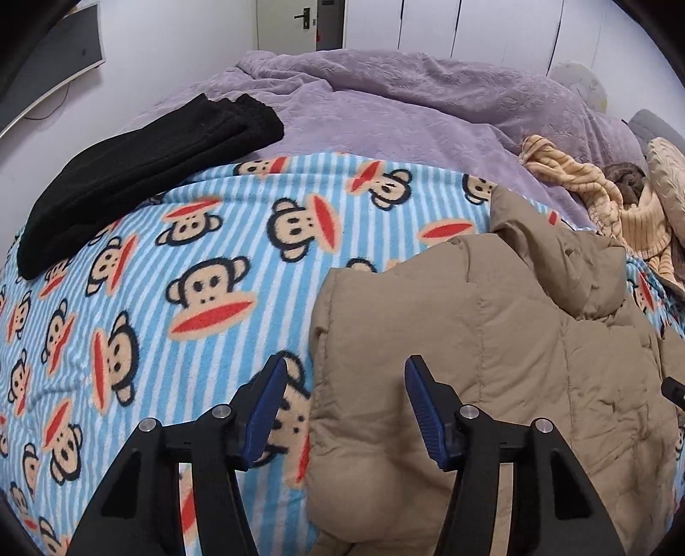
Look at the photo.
distance camera to the spot at (499, 269) - 0.189 meters.
nearer item, the spot at (421, 272) vs the spot at (341, 69) - The spot at (421, 272).
the spot at (132, 391) depth value - 0.140 meters.
distance from camera to the spot at (319, 484) - 0.111 meters.
more distant of the spot at (169, 289) / the spot at (395, 322) - The spot at (169, 289).
line length the spot at (169, 289) to the spot at (341, 69) - 0.679 meters.
